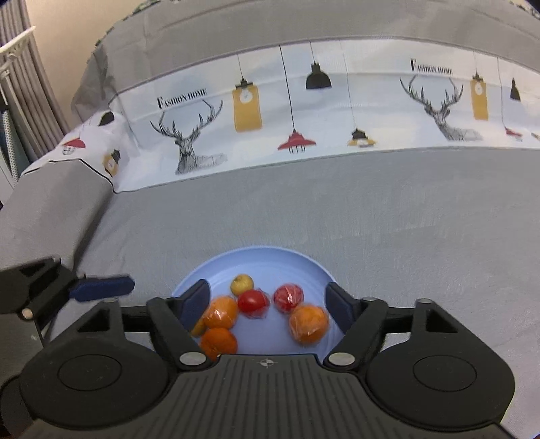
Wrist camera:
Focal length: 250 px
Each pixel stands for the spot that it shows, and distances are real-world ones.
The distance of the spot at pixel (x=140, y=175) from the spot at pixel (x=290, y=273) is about 48.0 centimeters.
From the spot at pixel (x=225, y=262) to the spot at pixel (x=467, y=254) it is 32.0 centimeters.
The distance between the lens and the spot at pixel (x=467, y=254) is 25.1 centimeters.
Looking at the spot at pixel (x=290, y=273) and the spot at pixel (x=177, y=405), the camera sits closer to the spot at pixel (x=177, y=405).
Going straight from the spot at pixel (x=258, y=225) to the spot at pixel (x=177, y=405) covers 33.7 centimeters.
